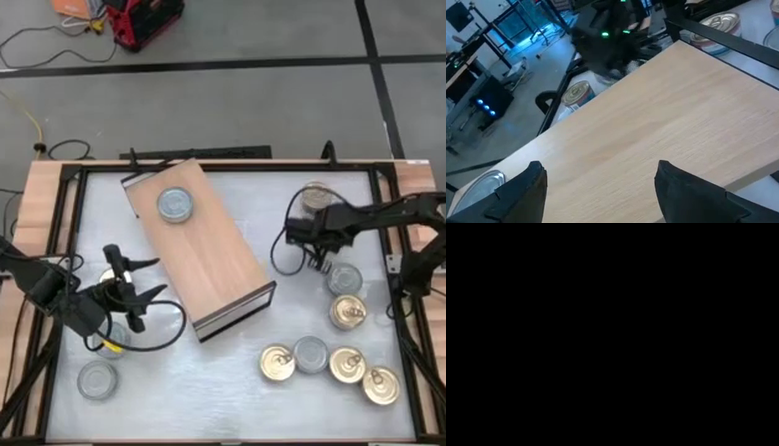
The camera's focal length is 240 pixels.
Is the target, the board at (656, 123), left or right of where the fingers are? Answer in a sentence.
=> Relative to the gripper, the board at (656, 123) is on the right.
